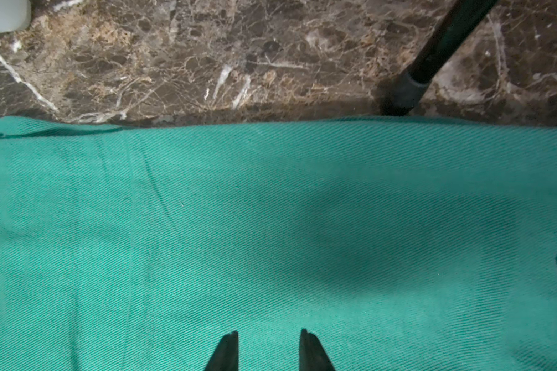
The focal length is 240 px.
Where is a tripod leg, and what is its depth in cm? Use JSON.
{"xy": [438, 49], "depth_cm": 11.0}
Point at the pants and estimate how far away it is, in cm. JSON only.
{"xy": [259, 227], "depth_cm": 15.5}
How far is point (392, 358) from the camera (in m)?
0.141
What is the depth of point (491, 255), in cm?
13.6
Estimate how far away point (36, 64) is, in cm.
18.8
